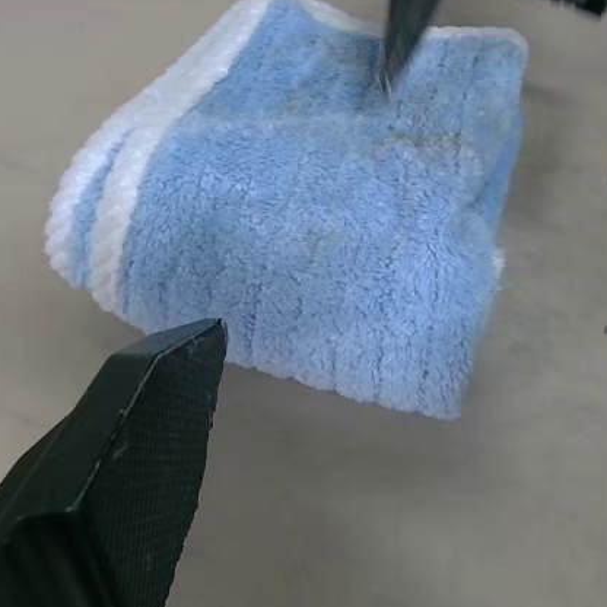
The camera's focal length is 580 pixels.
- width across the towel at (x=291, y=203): 11.3 cm
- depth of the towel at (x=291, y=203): 14.8 cm
